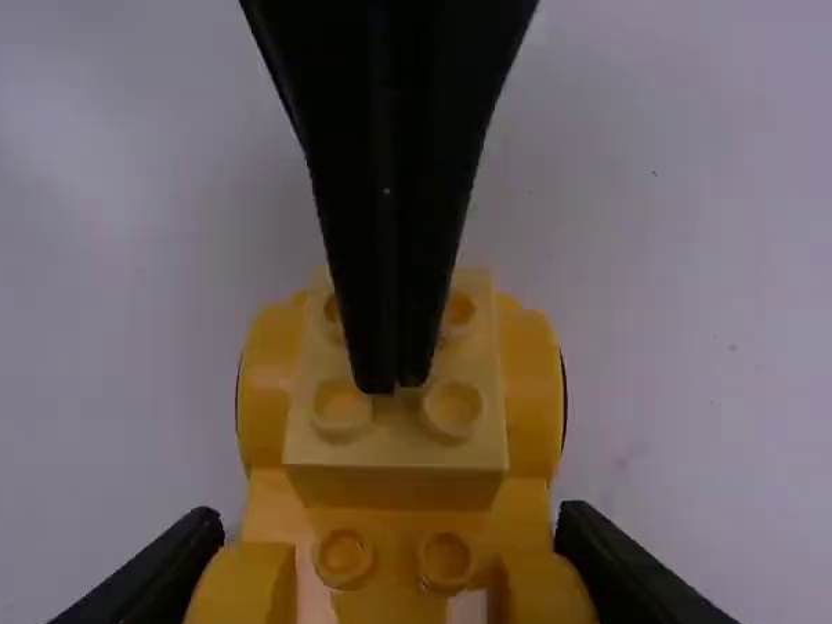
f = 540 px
Q: Is the gap between the fingertips and the pale yellow block near [398, 435] smaller than 20 millimeters?
a) No b) Yes
A: a)
Q: Is the gap between the fingertips and the yellow chassis near [398, 532] smaller than 26 millimeters?
a) Yes b) No
A: a)
